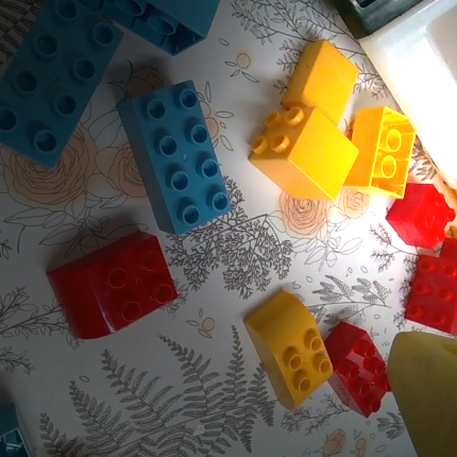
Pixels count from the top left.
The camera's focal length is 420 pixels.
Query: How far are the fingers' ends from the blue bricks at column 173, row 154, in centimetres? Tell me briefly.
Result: The distance separating the blue bricks at column 173, row 154 from the fingertips is 10.0 cm.
